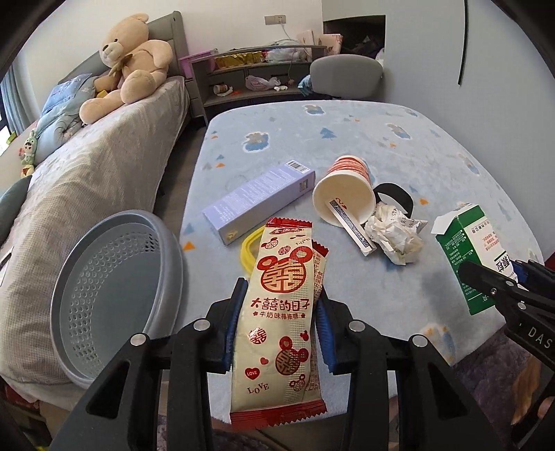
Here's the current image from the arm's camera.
1. For the log: distance between point <286, 200> and point <445, 239>? Use mm.
194
2. Depth check: is point <286, 200> in front of point <344, 170> from the camera's point of view?
no
3. What's the depth of point <313, 248> in this frame? Use mm.
114
4. What's the depth to point <298, 183>? Use mm.
269
